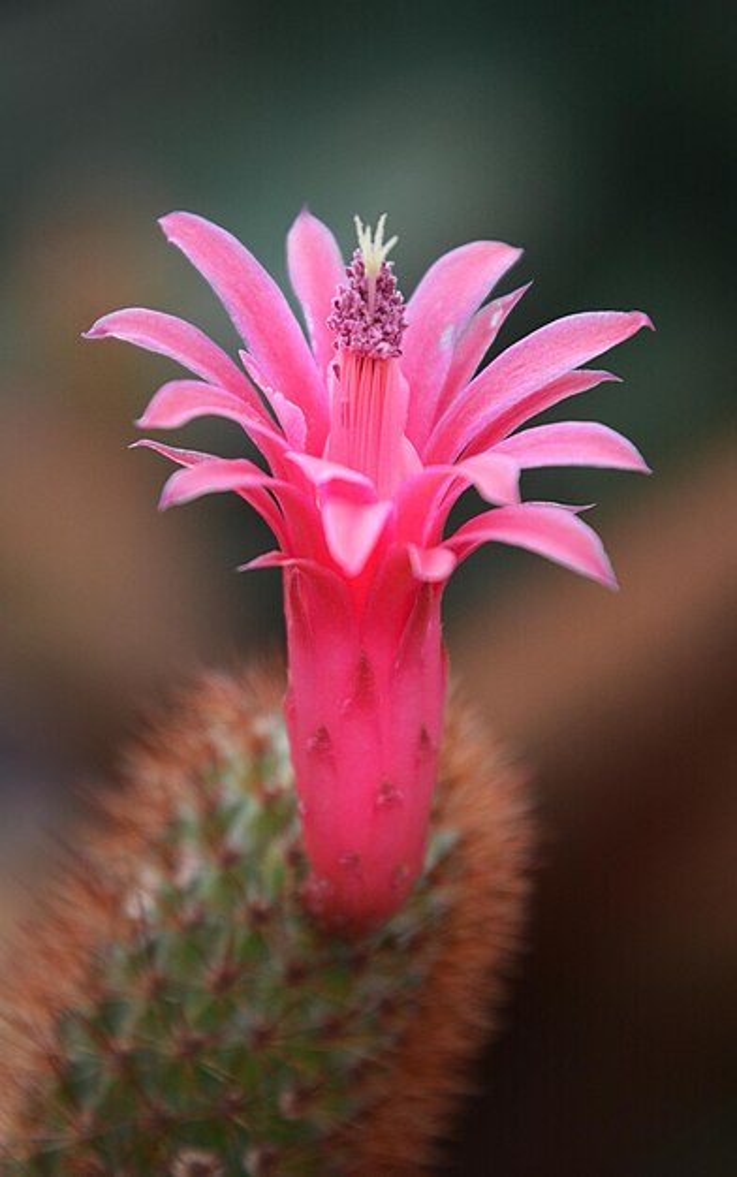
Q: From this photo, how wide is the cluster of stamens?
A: Probably around 0.2 in.
